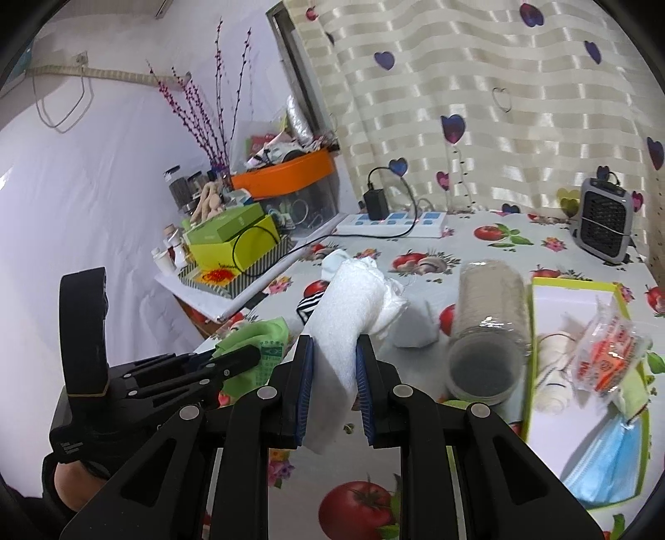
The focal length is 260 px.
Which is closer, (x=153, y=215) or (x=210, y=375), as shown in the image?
(x=210, y=375)

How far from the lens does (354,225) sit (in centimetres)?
58.7

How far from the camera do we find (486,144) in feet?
1.290

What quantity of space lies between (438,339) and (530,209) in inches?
16.43

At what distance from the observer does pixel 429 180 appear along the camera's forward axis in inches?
21.43

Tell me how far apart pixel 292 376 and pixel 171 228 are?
3.552 feet

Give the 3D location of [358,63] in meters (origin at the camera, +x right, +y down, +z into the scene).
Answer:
(0.061, -0.486, 0.423)

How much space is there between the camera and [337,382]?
111 millimetres

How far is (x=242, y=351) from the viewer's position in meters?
0.187

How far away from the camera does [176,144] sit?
2.799ft

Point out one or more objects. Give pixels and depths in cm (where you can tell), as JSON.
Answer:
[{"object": "small fan", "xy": [603, 224]}, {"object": "rolled white towel", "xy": [341, 316], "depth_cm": 12.2}, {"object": "orange packet", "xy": [607, 357]}, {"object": "bandage roll", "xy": [553, 362]}, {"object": "green-rimmed open box", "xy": [530, 332], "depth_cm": 19.2}, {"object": "green cloth", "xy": [254, 335], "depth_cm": 20.6}]

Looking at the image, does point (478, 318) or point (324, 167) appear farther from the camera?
point (324, 167)

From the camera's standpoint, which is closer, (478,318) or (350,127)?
(478,318)

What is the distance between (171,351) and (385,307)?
1230 mm

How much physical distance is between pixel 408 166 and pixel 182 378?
59.5 centimetres

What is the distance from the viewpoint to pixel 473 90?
1.082 ft

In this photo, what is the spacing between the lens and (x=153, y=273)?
3.023 ft

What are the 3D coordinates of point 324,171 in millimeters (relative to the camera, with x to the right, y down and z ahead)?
(-18, -291, 650)
